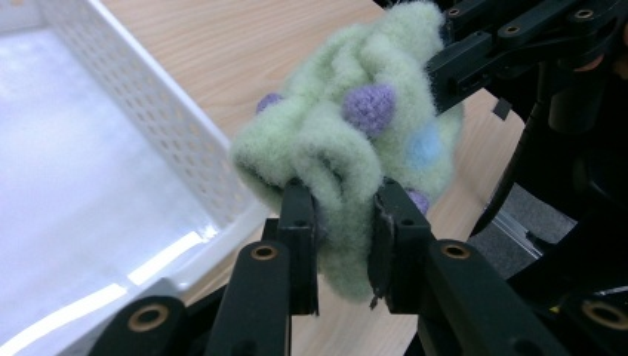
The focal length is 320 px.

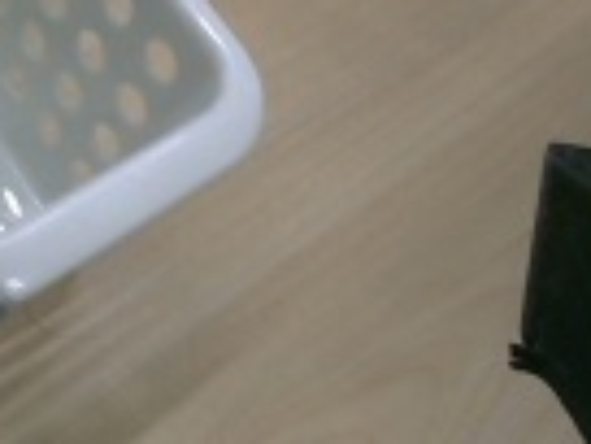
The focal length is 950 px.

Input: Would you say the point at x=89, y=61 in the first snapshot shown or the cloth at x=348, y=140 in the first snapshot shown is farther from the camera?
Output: The point at x=89, y=61 in the first snapshot shown, by depth.
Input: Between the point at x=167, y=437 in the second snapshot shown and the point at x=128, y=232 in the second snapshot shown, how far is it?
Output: roughly 9.0cm
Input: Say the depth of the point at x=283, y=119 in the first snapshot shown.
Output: Roughly 9.1cm.
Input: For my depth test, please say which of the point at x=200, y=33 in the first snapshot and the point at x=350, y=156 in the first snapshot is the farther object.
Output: The point at x=200, y=33 in the first snapshot lies farther out.
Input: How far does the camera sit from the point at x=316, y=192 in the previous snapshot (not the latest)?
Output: Around 8.6cm.
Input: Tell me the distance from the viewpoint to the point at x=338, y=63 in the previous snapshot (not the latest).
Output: Close to 10.3cm.
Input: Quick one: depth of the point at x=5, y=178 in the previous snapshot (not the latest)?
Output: I'd estimate 20.8cm.
